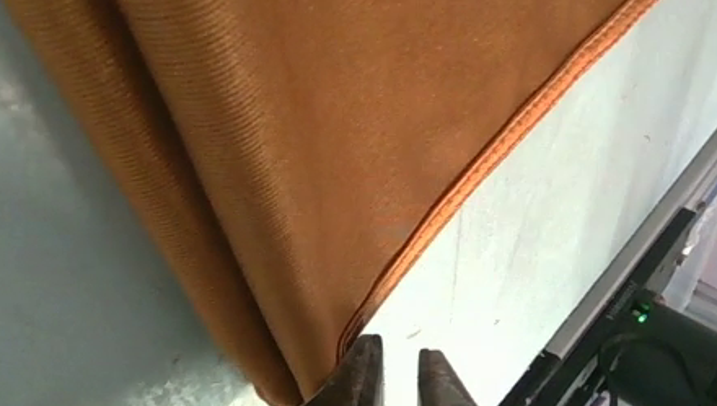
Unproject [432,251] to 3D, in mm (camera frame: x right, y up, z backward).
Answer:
(19, -13, -177)

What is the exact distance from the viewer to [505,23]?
14.6cm

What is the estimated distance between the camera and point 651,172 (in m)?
0.337

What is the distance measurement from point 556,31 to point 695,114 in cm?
23.5

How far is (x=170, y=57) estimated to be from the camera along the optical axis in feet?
0.265

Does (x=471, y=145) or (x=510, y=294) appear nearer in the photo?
(x=471, y=145)

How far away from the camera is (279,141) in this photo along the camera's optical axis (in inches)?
3.85

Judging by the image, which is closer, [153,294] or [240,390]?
[153,294]

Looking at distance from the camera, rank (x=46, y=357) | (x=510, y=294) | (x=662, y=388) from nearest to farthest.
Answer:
(x=46, y=357)
(x=510, y=294)
(x=662, y=388)

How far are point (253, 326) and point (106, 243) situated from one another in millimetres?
30

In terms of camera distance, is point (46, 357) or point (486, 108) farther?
point (486, 108)

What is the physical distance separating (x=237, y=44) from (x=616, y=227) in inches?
11.21

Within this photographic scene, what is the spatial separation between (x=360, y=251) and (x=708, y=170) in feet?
1.317

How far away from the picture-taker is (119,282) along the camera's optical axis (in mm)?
100

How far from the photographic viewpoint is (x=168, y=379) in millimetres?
116

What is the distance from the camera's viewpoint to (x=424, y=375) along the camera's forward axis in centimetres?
11.8

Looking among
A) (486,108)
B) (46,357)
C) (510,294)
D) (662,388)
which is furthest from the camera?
(662,388)

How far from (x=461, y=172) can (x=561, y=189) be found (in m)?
0.094

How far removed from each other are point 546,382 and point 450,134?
0.770ft

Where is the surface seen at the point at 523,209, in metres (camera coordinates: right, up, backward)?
(0.052, -0.002, -0.217)

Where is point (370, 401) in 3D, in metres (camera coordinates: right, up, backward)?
(0.002, -0.031, -0.107)

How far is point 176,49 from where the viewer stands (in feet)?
0.264

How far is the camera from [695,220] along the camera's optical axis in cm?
46.7
